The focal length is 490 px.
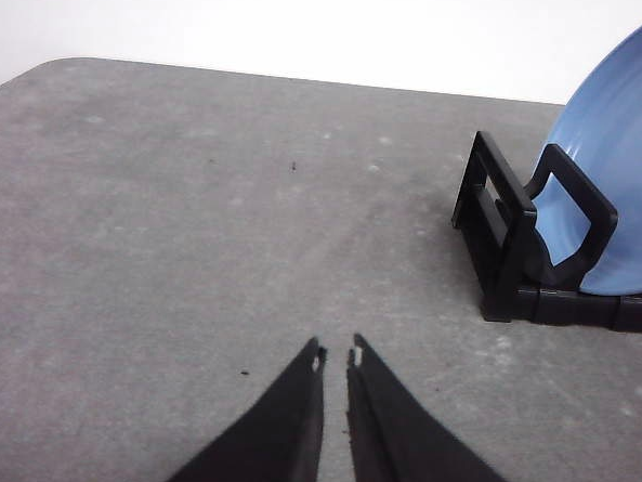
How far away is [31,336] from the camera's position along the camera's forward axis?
27.1 centimetres

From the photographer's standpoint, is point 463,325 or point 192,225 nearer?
point 463,325

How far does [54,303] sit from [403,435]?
10.65 inches

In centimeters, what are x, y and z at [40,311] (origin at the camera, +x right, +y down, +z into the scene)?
(-15.9, 4.0, 28.7)

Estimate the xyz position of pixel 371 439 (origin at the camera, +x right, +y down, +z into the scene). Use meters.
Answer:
(0.009, 0.034, 0.084)

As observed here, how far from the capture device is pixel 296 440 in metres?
0.080

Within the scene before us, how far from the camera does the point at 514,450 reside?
0.763 feet

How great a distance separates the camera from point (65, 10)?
0.676 metres

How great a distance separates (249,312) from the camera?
0.977 feet

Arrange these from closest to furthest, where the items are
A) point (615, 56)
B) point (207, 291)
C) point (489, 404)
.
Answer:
point (489, 404), point (207, 291), point (615, 56)

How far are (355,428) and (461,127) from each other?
54.9cm

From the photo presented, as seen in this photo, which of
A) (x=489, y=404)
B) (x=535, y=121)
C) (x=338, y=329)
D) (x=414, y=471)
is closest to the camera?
(x=414, y=471)

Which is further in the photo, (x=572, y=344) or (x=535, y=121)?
(x=535, y=121)

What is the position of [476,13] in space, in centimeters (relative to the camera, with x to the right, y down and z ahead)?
(20.5, -30.0, 64.2)

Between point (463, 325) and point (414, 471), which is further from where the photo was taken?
point (463, 325)

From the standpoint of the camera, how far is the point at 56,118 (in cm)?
51.8

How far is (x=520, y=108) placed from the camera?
67.3cm

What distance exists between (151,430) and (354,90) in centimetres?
55.8

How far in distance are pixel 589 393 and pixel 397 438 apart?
0.233 metres

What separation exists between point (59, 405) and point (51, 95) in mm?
453

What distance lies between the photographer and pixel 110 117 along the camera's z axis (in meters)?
0.531

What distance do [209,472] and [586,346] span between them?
286mm

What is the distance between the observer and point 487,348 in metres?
0.287
